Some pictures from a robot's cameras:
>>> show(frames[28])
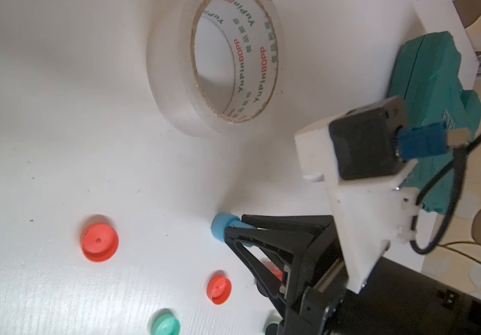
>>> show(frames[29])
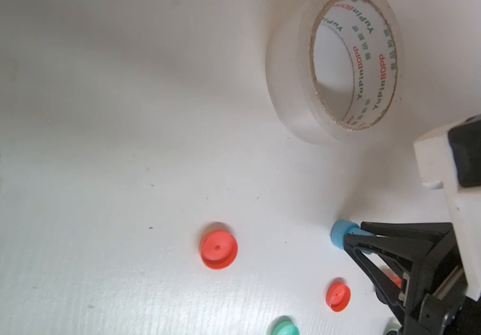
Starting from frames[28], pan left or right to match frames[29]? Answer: left
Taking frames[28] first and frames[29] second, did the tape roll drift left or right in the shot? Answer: right
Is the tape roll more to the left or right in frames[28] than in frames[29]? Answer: left
